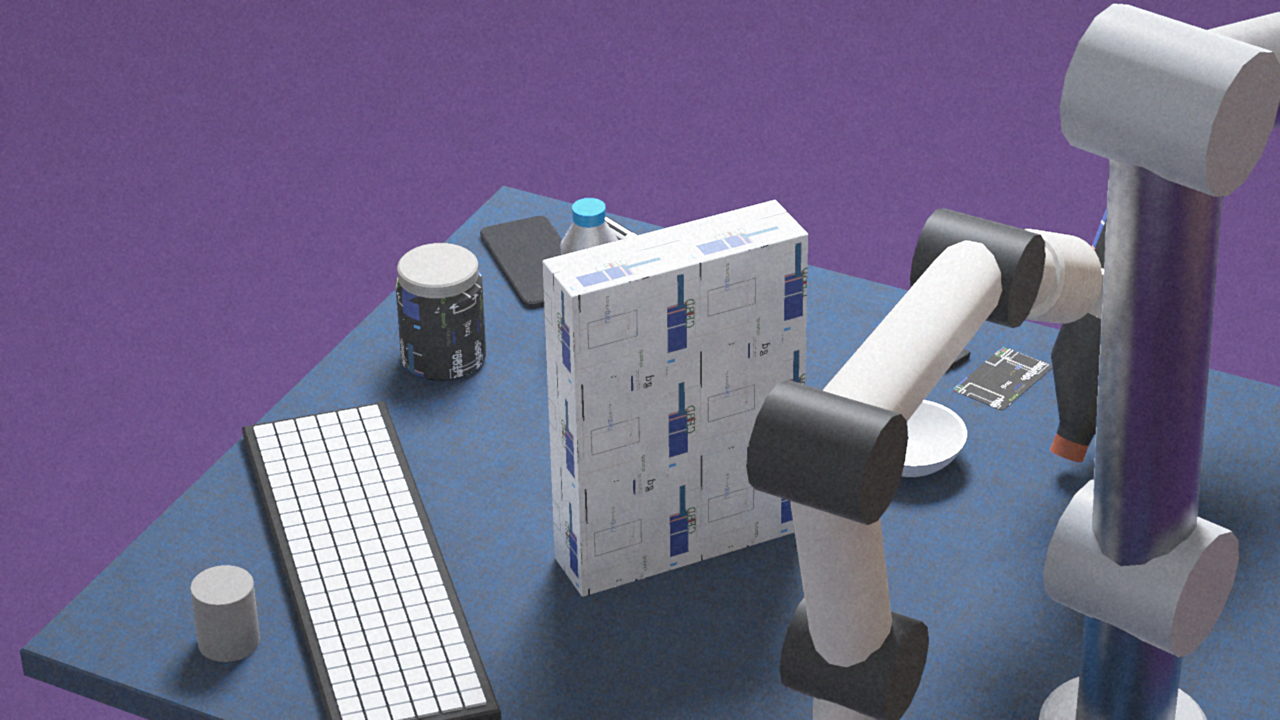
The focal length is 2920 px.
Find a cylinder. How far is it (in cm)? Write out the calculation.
Pixel: (225, 613)
Edge pixels: (219, 566), (230, 660)
Span in the image = sqrt((230 - 219)**2 + (660 - 566)**2) = 95 px
Physical span ~ 7.6 cm
Distance = focal length * physical span / span in the image = 2920 * 7.6 / 95 = 233.6 cm
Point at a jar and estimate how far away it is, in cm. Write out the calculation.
Pixel: (440, 312)
Edge pixels: (435, 244), (446, 380)
Span in the image = sqrt((446 - 435)**2 + (380 - 244)**2) = 136 px
Physical span ~ 12.4 cm
Distance = focal length * physical span / span in the image = 2920 * 12.4 / 136 = 266.2 cm
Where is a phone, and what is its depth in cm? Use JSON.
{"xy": [523, 254], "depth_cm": 282.2}
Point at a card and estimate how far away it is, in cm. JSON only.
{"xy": [1002, 378], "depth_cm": 265.2}
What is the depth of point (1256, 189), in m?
4.492
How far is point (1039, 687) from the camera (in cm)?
230.6
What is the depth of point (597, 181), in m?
4.543
